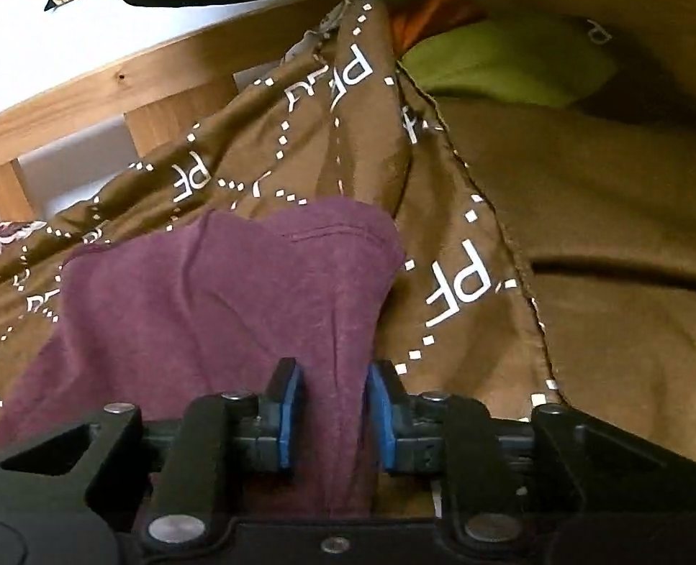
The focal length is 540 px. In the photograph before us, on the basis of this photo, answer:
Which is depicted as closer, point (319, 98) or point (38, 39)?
point (319, 98)

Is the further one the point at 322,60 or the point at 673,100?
the point at 322,60

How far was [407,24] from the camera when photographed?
29.4 cm

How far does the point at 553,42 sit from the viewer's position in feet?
0.92

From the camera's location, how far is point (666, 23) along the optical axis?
0.769 ft

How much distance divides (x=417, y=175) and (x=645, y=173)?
0.11 metres

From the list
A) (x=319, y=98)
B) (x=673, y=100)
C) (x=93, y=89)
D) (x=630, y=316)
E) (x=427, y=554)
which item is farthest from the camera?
(x=93, y=89)

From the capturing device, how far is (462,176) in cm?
23.3

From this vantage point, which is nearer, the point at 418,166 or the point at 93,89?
the point at 418,166

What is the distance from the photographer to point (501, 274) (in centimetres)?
20.0

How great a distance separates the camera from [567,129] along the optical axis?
0.24 meters

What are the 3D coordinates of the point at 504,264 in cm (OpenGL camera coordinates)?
(6.0, 0.6, -20.0)

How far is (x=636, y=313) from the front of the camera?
6.84 inches

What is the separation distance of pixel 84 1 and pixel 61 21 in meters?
0.03

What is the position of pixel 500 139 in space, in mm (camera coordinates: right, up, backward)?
(73, 68, -244)

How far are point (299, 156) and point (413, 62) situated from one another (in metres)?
0.09

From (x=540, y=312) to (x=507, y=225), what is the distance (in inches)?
1.70

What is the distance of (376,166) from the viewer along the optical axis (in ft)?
0.81

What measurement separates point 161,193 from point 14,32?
1.159ft

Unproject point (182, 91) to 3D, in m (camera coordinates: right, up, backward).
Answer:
(-0.163, 0.186, -0.487)

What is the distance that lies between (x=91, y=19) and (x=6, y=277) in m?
0.30

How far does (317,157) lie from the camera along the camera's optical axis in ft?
0.97

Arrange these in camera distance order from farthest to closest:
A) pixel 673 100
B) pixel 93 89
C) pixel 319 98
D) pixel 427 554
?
1. pixel 93 89
2. pixel 319 98
3. pixel 673 100
4. pixel 427 554
